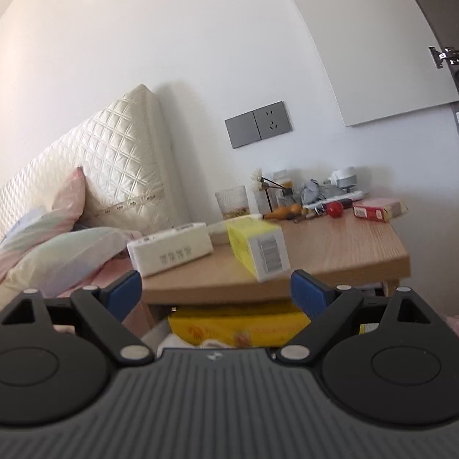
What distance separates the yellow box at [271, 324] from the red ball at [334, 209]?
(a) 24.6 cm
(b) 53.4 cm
a

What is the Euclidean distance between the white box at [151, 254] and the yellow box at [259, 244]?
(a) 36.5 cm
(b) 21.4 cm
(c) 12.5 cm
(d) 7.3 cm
b

